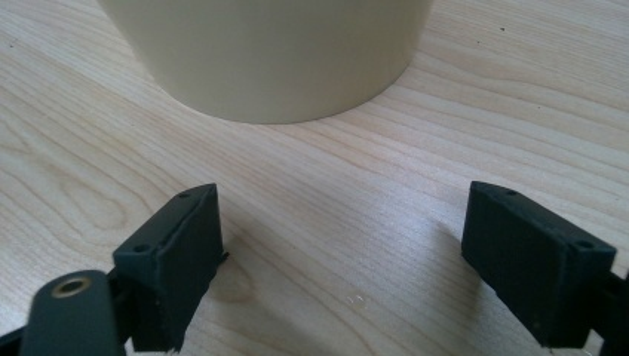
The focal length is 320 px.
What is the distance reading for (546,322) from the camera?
62mm

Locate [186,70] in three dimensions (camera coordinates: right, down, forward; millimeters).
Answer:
(-43, -36, 108)

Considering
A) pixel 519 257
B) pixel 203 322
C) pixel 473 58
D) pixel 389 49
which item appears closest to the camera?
pixel 519 257

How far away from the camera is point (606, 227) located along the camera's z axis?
0.10 meters

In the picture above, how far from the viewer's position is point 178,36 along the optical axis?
94 millimetres

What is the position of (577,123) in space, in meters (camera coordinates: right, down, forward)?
(0.102, -0.021, 0.124)

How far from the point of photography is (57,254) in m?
0.10

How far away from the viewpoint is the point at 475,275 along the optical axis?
9.7 centimetres

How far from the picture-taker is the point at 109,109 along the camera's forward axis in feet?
0.43

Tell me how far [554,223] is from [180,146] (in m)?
0.12

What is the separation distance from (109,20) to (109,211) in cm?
10.7

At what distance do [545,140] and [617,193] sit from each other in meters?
0.03

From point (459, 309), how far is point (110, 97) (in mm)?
150

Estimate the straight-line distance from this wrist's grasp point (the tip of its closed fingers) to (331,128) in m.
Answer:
0.03

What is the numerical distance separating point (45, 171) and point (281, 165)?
3.36 inches

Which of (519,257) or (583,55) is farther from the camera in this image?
(583,55)

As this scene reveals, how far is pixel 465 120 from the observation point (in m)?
0.12

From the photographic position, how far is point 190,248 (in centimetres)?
6.9

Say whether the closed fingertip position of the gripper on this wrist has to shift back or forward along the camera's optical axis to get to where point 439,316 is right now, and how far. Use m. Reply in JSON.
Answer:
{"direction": "back", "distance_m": 0.021}

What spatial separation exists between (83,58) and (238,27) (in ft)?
0.33

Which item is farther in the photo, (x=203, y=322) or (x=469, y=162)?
(x=469, y=162)

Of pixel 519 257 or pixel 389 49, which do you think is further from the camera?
pixel 389 49

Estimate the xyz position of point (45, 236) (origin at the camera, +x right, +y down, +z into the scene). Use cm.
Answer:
(-8.7, 1.9, 10.4)

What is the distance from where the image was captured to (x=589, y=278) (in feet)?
0.19

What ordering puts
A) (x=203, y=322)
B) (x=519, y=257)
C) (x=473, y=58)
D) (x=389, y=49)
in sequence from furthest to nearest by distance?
(x=473, y=58) > (x=389, y=49) > (x=203, y=322) > (x=519, y=257)

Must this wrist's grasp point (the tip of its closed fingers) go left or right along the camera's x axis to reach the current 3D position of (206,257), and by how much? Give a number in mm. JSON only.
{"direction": "left", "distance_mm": 35}

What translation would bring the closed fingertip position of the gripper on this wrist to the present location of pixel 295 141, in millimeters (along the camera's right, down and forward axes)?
(-16, -20, 9)
